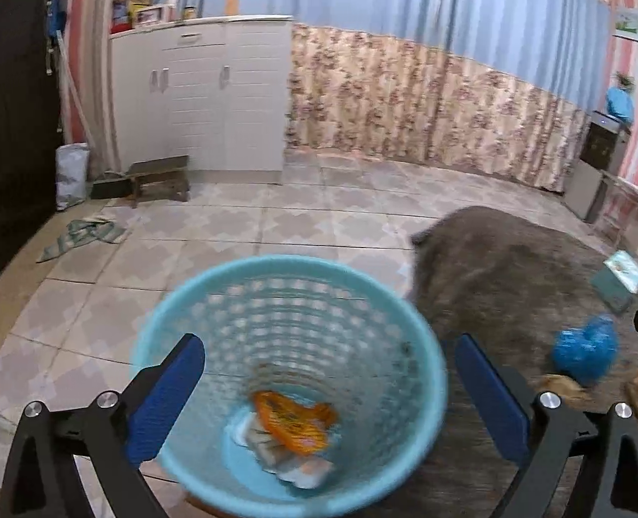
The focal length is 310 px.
Query: Which is further off, the orange wrapper at pixel (x=295, y=419) or the point at (x=438, y=237)?
Result: point at (x=438, y=237)
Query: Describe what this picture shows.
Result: A two-fingered gripper is held over a light blue plastic basket with an orange wrapper inside, in a room with a tiled floor, a white cabinet and patterned curtains.
Query: Range to the point at (x=251, y=55)? [centimeters] Roughly is fine. Just the number.
Result: 122
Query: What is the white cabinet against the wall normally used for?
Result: It is normally used for storing household things.
Query: Tell me if the tiled floor at pixel (x=228, y=232) is farther away than the point at pixel (x=501, y=271). True or false?
Result: true
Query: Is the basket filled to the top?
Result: No, it's mostly empty.
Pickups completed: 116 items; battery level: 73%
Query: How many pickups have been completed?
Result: 116 items have been picked up.
